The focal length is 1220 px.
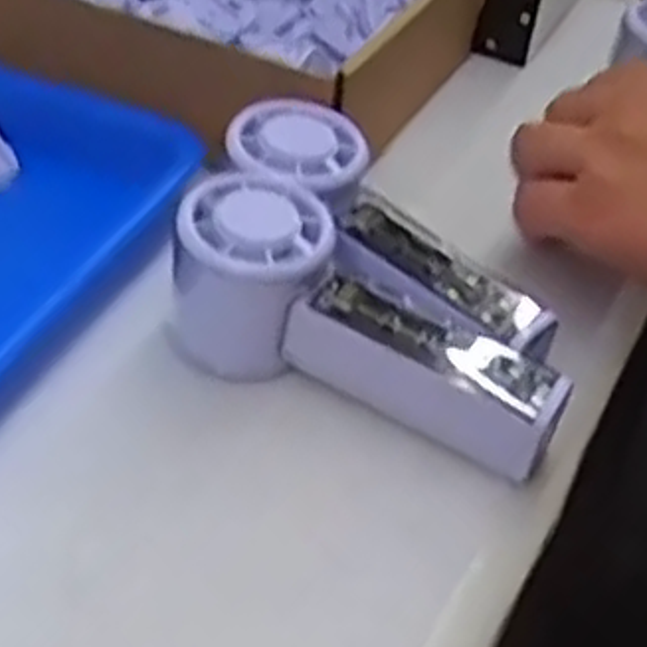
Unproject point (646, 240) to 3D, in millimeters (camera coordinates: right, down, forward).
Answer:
(119, -31, 450)

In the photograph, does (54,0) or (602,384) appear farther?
(54,0)

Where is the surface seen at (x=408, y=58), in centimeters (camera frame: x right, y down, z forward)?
(4.2, -13.1, 59.4)

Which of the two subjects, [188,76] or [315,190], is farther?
[188,76]

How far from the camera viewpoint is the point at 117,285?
1.546 feet

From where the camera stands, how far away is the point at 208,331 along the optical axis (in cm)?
46.4

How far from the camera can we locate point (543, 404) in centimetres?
42.3

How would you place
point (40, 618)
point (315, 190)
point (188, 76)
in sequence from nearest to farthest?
point (40, 618)
point (315, 190)
point (188, 76)

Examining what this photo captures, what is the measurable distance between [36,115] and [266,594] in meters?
0.269

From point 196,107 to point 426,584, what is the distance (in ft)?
0.833

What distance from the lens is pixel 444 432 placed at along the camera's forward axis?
440 millimetres

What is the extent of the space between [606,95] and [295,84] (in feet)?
0.425

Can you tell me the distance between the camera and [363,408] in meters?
0.453

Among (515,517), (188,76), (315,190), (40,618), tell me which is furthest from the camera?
(188,76)

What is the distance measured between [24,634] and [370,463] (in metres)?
0.133

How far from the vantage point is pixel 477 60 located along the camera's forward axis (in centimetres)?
68.3

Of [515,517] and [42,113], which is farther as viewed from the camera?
[42,113]

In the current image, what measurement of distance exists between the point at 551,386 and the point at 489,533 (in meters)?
0.055

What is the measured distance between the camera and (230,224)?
1.438 feet

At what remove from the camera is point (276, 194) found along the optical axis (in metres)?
0.461

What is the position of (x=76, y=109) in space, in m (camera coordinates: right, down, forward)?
(-0.114, -0.099, 0.556)

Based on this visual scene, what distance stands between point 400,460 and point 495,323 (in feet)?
0.203

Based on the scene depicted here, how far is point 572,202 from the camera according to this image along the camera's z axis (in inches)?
18.39
